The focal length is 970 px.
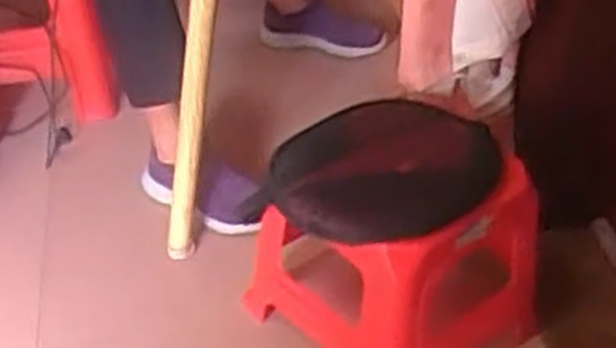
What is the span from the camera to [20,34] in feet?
5.624

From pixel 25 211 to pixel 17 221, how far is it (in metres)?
0.027

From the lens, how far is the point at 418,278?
3.917 ft

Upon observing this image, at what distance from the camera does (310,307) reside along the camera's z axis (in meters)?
1.357

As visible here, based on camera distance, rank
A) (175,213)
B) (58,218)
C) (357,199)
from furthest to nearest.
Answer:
(58,218) → (175,213) → (357,199)

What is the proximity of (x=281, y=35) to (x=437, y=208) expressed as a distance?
924 mm

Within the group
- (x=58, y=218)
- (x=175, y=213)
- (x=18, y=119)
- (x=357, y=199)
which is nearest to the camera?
(x=357, y=199)

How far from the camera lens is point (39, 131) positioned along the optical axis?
6.155 ft

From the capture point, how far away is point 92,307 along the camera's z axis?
1695 mm

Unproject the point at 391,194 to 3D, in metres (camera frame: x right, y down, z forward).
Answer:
(0.101, 0.026, 1.240)

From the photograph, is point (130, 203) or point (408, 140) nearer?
point (408, 140)

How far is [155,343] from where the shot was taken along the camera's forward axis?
5.548 ft

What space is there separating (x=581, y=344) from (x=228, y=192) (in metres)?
0.588

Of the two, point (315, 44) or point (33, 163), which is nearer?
point (33, 163)

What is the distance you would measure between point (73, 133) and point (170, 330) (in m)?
0.427

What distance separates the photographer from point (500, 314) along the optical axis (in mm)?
1363

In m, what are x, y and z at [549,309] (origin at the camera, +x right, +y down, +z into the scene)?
(0.356, 0.203, 1.527)

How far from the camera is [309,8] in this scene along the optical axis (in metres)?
2.020

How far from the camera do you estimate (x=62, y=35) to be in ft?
6.108

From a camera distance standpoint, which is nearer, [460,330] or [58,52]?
[460,330]

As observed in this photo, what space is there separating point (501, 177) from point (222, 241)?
21.51 inches

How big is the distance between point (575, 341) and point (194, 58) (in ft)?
2.274

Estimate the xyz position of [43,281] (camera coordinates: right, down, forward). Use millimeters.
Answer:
(-476, 195, 1712)
